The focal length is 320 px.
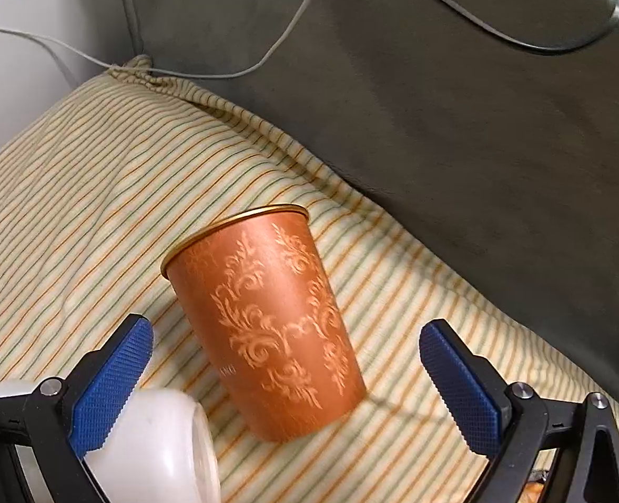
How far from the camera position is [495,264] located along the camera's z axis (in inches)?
8.34

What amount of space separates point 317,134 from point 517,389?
20.5cm

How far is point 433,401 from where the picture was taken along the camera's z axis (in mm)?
159

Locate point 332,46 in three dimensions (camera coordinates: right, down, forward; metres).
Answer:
(0.016, -0.123, 0.168)

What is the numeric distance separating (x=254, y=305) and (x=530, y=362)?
19.2 centimetres

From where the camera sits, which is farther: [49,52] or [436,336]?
[49,52]

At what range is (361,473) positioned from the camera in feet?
0.456

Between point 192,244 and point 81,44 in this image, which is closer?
point 192,244

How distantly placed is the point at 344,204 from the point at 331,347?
0.124 m

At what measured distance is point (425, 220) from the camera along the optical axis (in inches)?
8.61

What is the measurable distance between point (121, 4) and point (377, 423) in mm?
458

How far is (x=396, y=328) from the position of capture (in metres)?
0.177

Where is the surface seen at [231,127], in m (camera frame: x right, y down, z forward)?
(-0.060, -0.096, 0.234)

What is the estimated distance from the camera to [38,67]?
208 mm

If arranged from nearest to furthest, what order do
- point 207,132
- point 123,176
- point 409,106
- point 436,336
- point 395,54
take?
point 436,336
point 395,54
point 409,106
point 123,176
point 207,132

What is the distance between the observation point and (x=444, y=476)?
139 mm

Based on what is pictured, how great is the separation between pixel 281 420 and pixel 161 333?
89 mm

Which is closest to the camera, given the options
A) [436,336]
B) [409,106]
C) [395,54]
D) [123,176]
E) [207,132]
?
[436,336]

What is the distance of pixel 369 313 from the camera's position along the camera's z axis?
179mm

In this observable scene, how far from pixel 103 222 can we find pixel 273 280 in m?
0.140

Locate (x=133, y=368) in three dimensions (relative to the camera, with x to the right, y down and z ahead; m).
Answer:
(-0.056, 0.039, 0.089)

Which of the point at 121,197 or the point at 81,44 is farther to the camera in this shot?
the point at 81,44

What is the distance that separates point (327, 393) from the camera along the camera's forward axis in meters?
0.109
